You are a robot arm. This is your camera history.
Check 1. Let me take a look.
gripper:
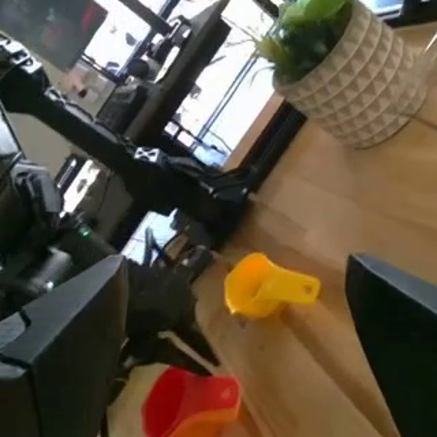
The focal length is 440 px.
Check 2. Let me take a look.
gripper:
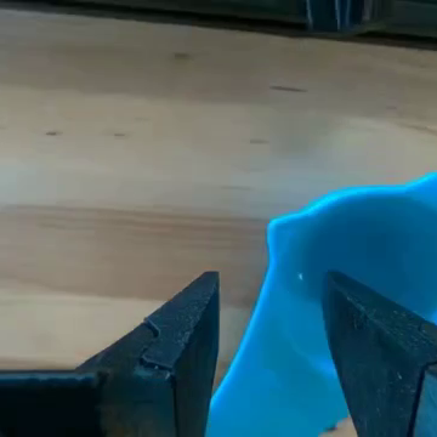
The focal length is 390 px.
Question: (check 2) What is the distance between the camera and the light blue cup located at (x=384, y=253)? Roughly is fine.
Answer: Around 12 centimetres

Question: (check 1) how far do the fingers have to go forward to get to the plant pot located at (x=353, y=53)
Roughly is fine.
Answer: Around 38 centimetres

